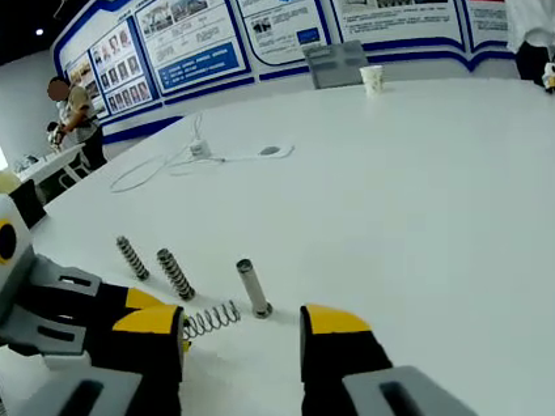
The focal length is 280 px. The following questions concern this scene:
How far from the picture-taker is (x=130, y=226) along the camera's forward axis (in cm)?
40.5

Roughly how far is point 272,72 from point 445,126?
201.8 centimetres

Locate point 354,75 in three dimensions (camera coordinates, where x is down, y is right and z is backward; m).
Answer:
(-0.882, 0.546, -1.668)

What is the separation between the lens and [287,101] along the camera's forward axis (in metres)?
0.933

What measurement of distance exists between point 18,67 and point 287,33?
439.9 cm

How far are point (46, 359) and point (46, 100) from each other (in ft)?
16.861

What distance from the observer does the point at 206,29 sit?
2074 millimetres

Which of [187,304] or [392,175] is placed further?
[392,175]

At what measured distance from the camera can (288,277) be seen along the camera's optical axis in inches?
9.88

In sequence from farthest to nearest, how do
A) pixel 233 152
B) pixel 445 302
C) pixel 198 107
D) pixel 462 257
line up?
1. pixel 198 107
2. pixel 233 152
3. pixel 462 257
4. pixel 445 302

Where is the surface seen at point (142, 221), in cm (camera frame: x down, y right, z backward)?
(2.7, -22.1, -41.4)

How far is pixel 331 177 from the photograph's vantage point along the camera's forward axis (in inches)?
15.45

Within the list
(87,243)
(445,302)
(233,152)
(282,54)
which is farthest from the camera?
(282,54)

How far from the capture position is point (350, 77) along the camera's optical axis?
5.485 ft

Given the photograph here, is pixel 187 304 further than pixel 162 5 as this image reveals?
No

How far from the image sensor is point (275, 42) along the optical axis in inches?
77.52

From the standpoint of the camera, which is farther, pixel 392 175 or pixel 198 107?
pixel 198 107

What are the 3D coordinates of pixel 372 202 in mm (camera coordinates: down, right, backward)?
(-5, 114, -317)

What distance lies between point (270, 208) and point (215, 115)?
31.22 inches

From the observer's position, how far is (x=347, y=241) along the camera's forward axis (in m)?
0.273

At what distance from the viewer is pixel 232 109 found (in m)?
1.059

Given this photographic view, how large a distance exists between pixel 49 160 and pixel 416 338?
2736mm

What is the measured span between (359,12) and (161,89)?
7.326ft
